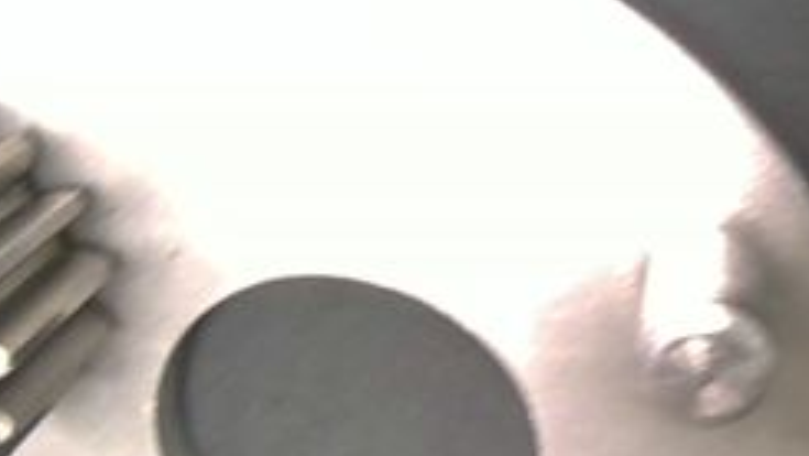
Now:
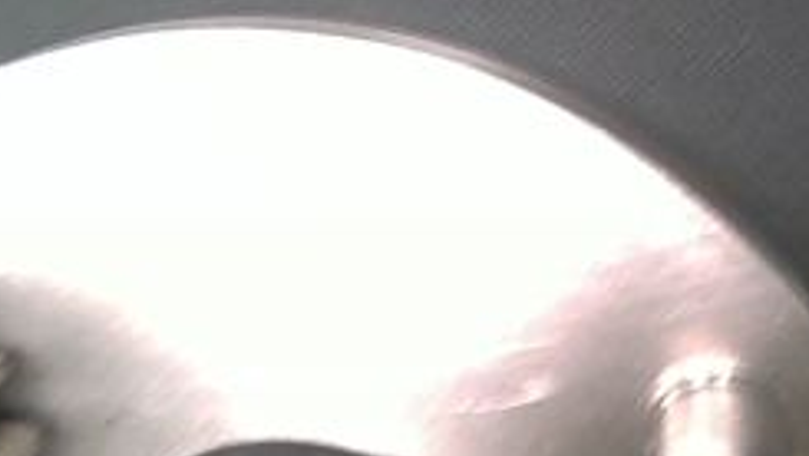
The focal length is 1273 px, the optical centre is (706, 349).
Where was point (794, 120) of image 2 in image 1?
out of view
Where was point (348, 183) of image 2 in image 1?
[383, 39]
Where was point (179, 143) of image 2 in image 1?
[237, 1]
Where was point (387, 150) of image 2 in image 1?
[418, 10]
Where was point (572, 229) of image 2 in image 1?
[579, 85]
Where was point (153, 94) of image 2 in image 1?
out of view
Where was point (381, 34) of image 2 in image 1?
out of view
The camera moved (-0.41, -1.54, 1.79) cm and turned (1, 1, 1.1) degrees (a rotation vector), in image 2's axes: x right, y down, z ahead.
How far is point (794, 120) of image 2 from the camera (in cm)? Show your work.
In image 1: out of view, so can't triangulate
Estimated depth ≈ 13.1 cm
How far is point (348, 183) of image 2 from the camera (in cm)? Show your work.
In image 1: (383, 39)
Lens distortion: small
Without the rotation = (383, 39) rotated by (-1, -1, -1.1) degrees = (355, 68)
Parallax in y = 68 - 183 = -115 px
Pixels from centre = 68 - 349 = -281 px
Depth = (focal length · move down - pixels from centre · move ahead) / parallax = (1273 · (-1.54) - (-281) · 1.79) / (-115) = (-1960.42 - (-502.99)) / (-115) = -1457.43 / (-115) = 12.7 cm
